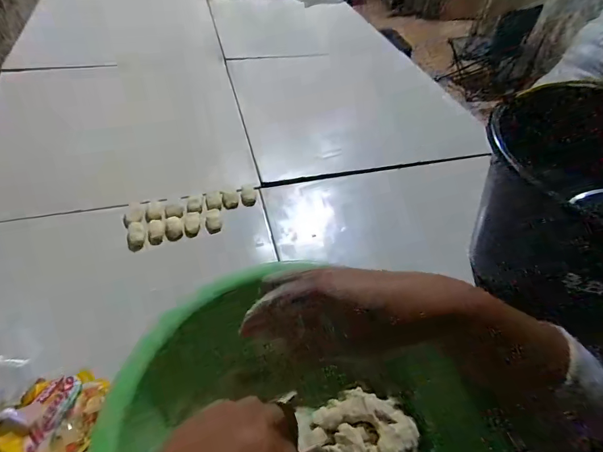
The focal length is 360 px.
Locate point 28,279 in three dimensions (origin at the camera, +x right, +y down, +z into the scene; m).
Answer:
(-0.306, 0.059, 0.405)

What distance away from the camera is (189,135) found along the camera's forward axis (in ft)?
3.149

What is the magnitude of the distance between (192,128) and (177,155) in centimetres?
8.4

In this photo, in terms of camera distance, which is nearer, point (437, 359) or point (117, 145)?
point (437, 359)

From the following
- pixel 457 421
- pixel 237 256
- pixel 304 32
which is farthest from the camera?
pixel 304 32

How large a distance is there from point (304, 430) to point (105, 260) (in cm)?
32.5

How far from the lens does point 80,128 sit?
2.813 feet

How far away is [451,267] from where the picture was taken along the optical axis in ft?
2.399

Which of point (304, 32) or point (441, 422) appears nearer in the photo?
point (441, 422)

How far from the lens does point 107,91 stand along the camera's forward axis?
2.899 feet

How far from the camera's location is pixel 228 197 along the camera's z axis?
1.869ft

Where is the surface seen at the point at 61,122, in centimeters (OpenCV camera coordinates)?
(-55.0, -23.8, 83.0)

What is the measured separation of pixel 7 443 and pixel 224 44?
902 millimetres

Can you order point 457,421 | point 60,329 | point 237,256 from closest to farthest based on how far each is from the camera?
1. point 457,421
2. point 60,329
3. point 237,256

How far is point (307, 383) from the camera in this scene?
1.226ft

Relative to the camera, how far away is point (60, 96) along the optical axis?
2.692 ft

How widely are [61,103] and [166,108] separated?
23.2 centimetres

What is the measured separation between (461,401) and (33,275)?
0.469 meters

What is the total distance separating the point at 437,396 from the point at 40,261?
0.456m

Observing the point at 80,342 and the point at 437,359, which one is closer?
the point at 437,359

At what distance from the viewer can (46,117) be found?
0.806 m

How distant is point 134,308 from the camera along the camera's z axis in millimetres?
472

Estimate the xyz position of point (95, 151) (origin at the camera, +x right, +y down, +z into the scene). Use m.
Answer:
(-0.502, -0.182, 0.883)
